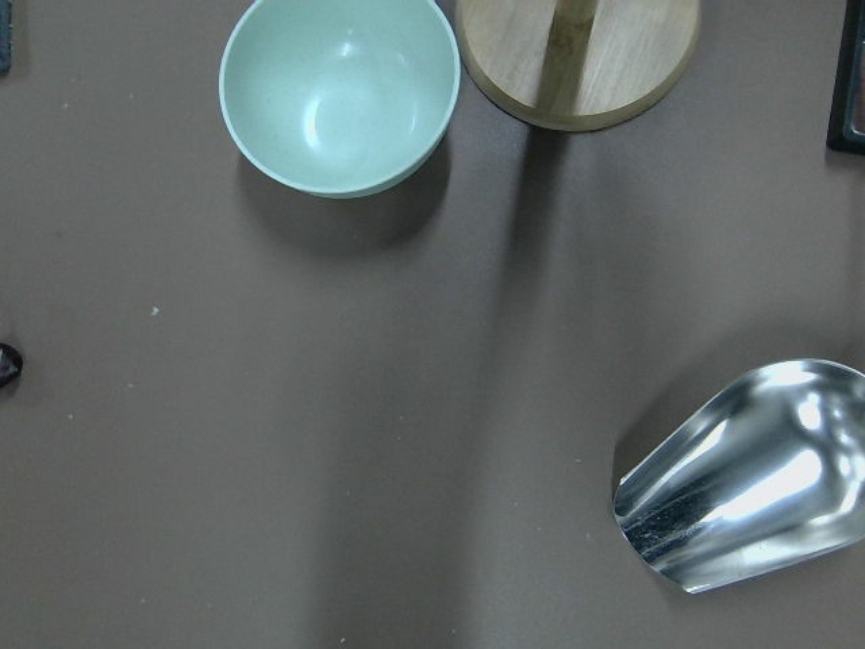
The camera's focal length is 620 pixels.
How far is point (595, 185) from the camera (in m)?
0.378
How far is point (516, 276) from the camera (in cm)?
37.5
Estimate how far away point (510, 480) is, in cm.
36.1
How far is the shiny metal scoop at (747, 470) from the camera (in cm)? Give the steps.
Real span ~ 9.4 cm
Opposite edges: (721, 392), (780, 567)
Span in pixels = sqrt((780 - 721)**2 + (567 - 392)**2) = 185 px
Depth = focal length * real span / span in pixels = 620 * 9.4 / 185 = 31.5 cm
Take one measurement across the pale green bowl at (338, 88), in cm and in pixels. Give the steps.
Real span ~ 13.0 cm
Opposite edges: (220, 98), (456, 98)
Span in pixels = 456 - 220 = 236 px
